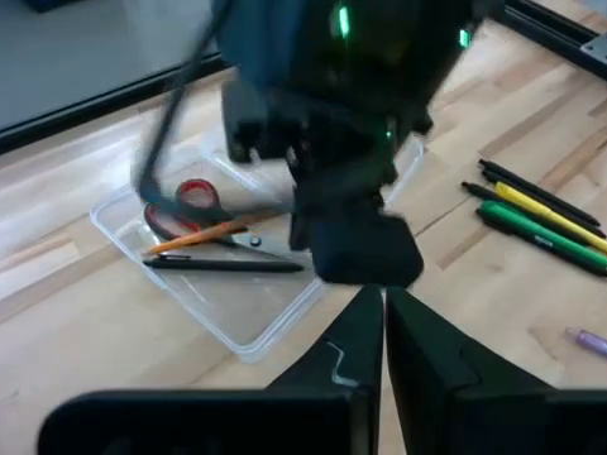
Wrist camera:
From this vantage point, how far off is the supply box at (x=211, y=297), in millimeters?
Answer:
374 millimeters
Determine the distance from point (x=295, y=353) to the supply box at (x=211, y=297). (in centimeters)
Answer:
9.2 centimeters
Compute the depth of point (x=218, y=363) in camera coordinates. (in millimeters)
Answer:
339 millimeters
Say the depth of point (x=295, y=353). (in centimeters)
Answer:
34.1 centimeters
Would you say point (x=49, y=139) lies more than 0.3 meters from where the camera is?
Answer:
yes
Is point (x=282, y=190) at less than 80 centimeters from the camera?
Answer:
yes
